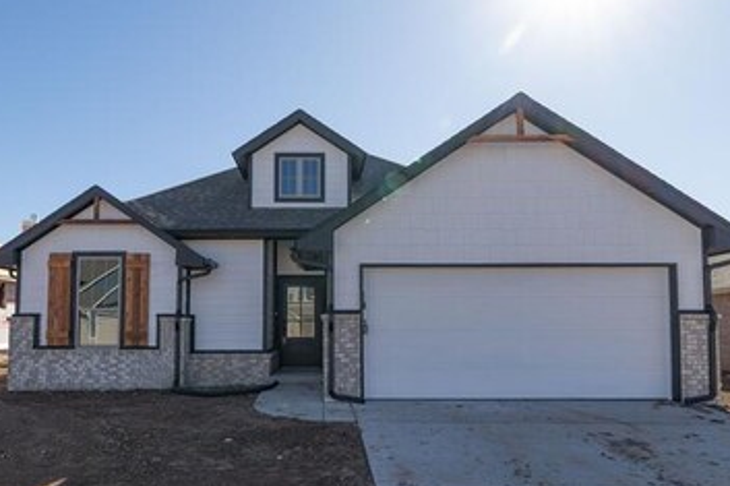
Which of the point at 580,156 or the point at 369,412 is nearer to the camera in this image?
the point at 369,412

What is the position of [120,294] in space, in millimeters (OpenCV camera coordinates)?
(-5169, 1117, 11636)

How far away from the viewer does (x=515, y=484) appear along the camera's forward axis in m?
5.92

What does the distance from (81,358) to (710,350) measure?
11850 mm

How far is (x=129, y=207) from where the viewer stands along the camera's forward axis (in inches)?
461

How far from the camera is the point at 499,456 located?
6.86 m

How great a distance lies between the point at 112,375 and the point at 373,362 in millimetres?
5599

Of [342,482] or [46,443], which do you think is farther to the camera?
[46,443]

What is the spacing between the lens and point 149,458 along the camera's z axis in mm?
6667

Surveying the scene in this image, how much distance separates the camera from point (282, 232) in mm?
12740

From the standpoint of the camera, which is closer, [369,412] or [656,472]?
[656,472]

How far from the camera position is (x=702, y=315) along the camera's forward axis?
10359mm

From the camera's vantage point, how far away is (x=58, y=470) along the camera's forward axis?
6110mm

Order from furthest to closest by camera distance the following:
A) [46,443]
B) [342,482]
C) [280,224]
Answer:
[280,224] → [46,443] → [342,482]

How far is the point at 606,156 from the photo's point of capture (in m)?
10.5

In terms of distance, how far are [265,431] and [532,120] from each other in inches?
283

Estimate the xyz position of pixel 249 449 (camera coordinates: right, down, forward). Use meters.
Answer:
(-1.50, 2.65, 7.04)

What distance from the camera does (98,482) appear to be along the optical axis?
5724mm

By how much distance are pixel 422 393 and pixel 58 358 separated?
24.5 ft

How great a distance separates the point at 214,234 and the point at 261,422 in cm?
546

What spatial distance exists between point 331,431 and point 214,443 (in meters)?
1.63

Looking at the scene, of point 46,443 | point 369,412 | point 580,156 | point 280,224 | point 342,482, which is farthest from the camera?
point 280,224

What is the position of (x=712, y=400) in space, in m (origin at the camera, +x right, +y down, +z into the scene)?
(5.92, 2.76, 10.28)
